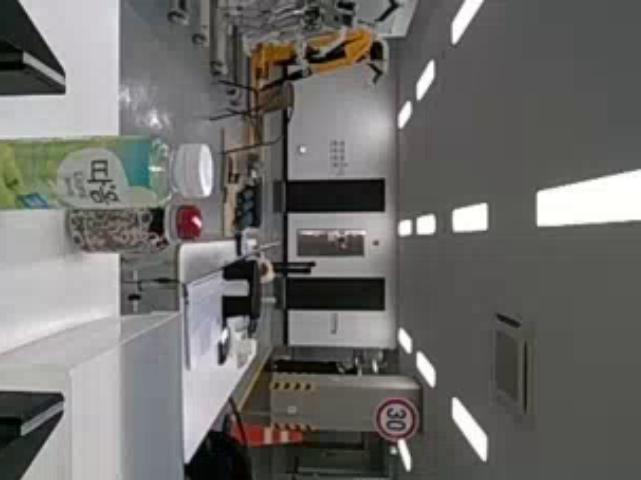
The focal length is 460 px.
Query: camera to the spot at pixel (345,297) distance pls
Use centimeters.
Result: roughly 801.0 cm
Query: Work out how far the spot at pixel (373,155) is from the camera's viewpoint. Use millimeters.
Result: roughly 8129 mm
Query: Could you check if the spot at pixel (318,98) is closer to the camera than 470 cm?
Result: no
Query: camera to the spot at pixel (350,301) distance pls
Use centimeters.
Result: roughly 803.8 cm
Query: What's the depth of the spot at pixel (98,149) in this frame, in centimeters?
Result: roughly 30.5 cm
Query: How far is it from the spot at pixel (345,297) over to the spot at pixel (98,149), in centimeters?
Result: roughly 779.9 cm
